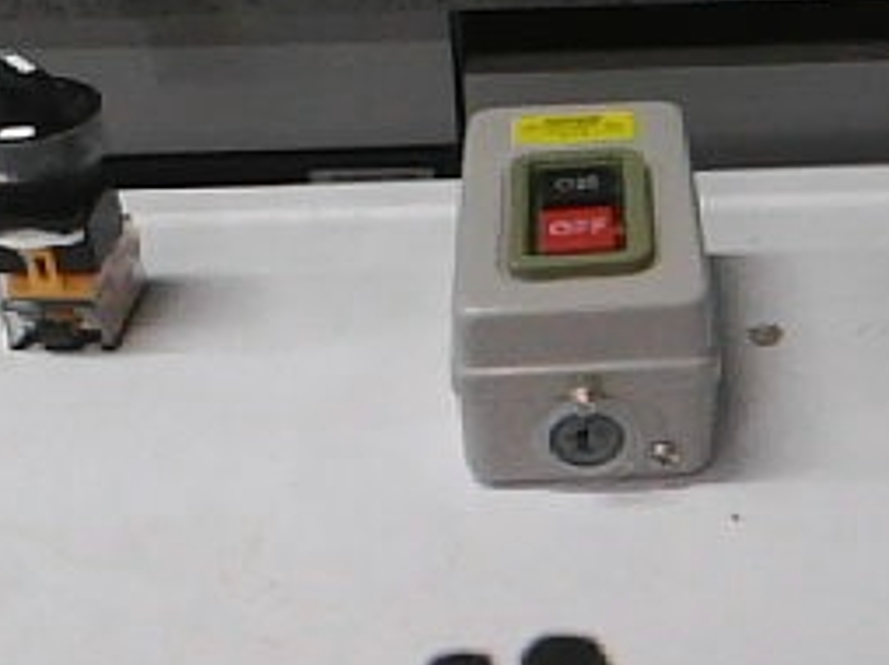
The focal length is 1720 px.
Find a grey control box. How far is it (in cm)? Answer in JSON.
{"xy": [586, 365], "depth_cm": 37.3}
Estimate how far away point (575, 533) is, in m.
0.38
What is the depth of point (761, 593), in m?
0.36
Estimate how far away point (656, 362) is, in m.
0.37
